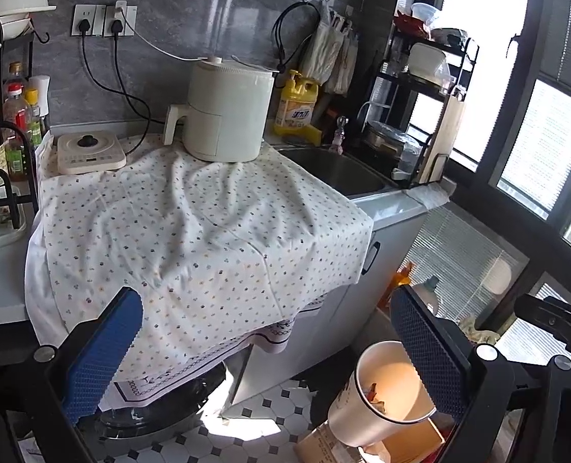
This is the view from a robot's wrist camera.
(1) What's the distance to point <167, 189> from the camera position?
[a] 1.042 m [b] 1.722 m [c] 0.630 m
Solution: c
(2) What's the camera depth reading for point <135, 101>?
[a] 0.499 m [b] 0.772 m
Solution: b
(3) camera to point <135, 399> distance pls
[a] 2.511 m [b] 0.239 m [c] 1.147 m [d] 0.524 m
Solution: d
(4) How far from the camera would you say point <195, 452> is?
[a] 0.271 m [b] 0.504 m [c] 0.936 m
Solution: c
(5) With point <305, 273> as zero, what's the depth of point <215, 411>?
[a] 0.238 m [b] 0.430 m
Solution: b
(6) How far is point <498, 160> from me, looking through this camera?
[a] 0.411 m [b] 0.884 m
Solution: b
